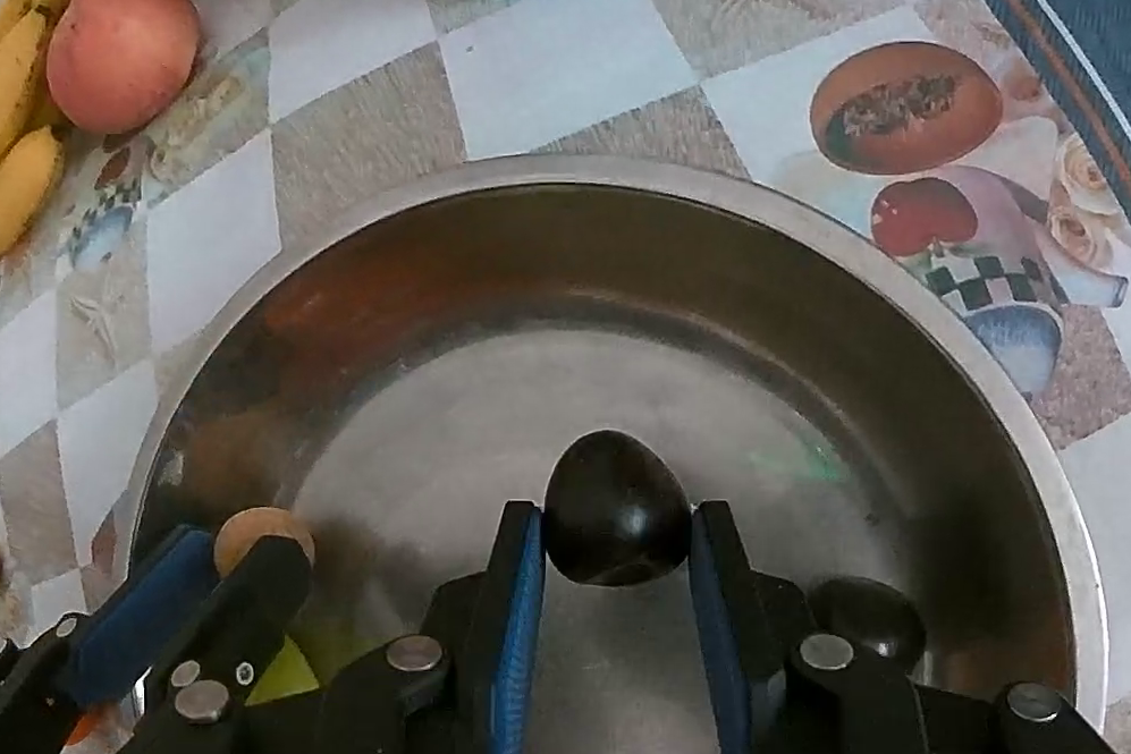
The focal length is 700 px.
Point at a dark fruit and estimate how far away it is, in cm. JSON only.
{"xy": [614, 508], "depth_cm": 11.3}
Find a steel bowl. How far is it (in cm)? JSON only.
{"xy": [399, 380], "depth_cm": 17.2}
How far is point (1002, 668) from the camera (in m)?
0.109
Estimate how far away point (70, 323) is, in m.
0.221
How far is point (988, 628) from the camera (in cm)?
11.4
